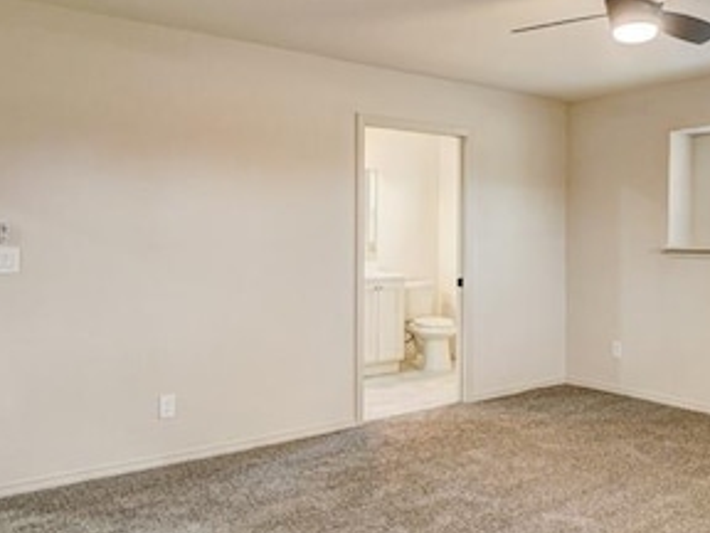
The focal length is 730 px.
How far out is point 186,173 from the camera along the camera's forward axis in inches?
165

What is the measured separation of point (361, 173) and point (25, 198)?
1.86 metres

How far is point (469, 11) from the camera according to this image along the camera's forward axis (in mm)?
3521

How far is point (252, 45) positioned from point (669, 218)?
304cm

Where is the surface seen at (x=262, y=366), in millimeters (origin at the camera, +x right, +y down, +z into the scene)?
(-509, 586, 4484)

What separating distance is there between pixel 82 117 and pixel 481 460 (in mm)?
2742

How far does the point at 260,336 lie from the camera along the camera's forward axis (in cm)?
447

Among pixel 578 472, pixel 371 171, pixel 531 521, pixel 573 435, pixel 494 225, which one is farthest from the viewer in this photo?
pixel 371 171

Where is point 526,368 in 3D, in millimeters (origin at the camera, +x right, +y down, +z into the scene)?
(1377, 809, 5626)

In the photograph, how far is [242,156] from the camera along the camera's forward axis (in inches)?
172

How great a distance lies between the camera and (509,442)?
168 inches

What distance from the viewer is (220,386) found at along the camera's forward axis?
4355mm

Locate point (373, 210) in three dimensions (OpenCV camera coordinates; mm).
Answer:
(220, -540, 7044)

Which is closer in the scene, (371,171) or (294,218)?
(294,218)

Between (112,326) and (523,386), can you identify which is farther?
(523,386)

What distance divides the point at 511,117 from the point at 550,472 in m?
2.82

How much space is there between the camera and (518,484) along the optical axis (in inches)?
140

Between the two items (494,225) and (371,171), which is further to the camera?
(371,171)

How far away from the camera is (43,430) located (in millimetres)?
3896

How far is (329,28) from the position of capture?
3981 mm

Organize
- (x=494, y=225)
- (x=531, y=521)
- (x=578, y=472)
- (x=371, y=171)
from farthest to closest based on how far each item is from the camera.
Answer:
(x=371, y=171)
(x=494, y=225)
(x=578, y=472)
(x=531, y=521)

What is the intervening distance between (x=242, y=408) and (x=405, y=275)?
302cm

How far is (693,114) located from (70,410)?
422 cm
